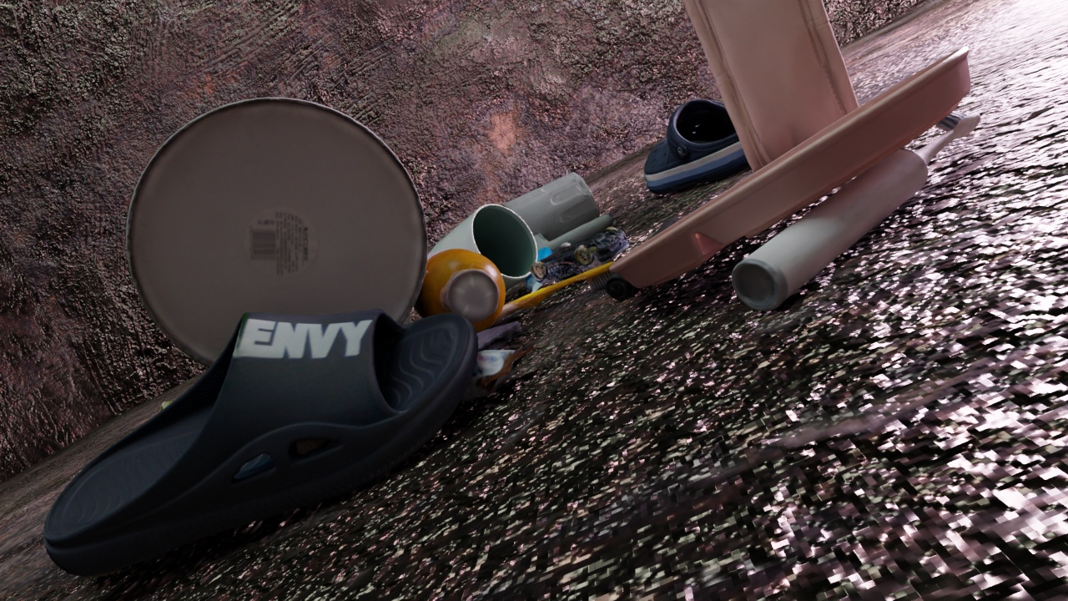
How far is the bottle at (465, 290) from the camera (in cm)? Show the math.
Edges: (423, 278), (505, 300)
Actual size parallel to the image plane ~ 6.8 cm
Apparent size = sqrt((505 - 423)**2 + (300 - 278)**2) = 85 px
Focal length ~ 770 px
Depth = focal length * actual size / apparent size = 770 * 6.8 / 85 = 61.6 cm
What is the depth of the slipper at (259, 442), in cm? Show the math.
Edges: (48, 511), (475, 366)
Actual size parallel to the image plane ~ 24.9 cm
Apparent size = sqrt((475 - 48)**2 + (511 - 366)**2) = 451 px
Depth = focal length * actual size / apparent size = 770 * 24.9 / 451 = 42.5 cm
